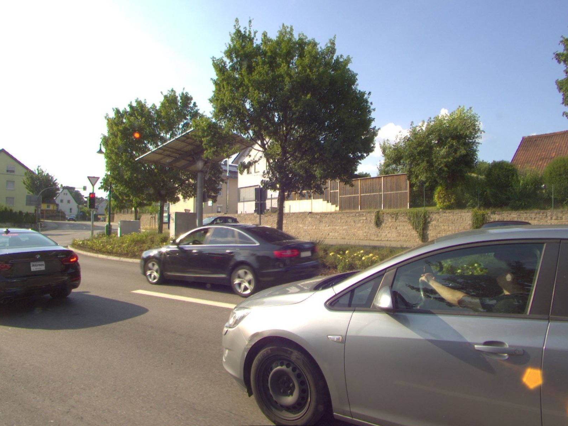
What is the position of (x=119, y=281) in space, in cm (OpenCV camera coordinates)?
(-420, 168, 878)

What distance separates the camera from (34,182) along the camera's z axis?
2102 inches

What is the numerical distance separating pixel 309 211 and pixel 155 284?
25.0 m

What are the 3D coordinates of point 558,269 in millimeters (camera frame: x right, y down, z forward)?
(1445, 289, 1859)

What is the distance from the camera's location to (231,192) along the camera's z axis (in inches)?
2320

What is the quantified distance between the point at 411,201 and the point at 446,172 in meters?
7.22

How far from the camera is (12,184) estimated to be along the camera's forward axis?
5998 centimetres

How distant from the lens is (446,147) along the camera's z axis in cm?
1980

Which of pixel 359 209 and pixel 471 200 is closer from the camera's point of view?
pixel 471 200

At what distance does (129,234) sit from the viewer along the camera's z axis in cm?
2180

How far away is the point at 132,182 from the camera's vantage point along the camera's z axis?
17.5m

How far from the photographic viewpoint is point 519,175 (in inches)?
797

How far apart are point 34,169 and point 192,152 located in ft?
174

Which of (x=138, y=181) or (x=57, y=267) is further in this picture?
(x=138, y=181)

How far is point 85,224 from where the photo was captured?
62.5m

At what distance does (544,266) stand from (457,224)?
67.8 feet

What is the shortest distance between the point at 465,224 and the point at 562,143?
2361 centimetres

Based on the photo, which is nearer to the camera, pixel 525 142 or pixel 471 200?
pixel 471 200

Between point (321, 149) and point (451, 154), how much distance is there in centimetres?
1441

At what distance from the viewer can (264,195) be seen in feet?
49.4

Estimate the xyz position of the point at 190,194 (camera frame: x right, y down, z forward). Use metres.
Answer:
(-5.86, -1.15, 21.82)

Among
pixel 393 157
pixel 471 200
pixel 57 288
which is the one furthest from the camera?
pixel 393 157

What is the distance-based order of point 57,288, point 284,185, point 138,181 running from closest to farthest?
point 57,288 < point 284,185 < point 138,181
